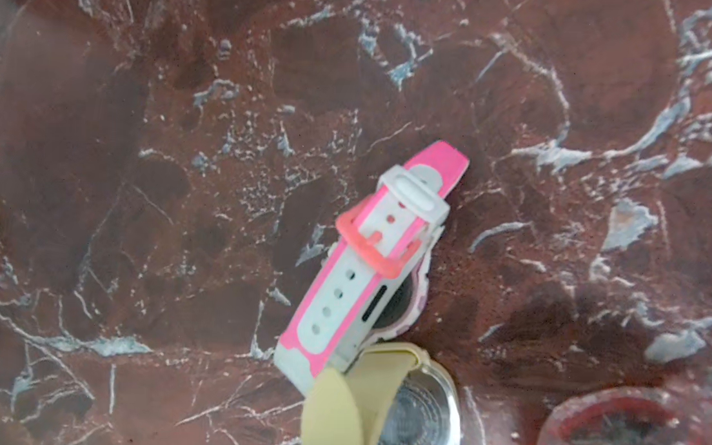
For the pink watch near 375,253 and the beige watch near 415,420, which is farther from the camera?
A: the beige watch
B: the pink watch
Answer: A
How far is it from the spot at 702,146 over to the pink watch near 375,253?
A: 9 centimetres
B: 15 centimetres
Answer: A
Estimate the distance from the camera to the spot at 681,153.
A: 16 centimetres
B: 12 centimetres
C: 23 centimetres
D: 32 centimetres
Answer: B
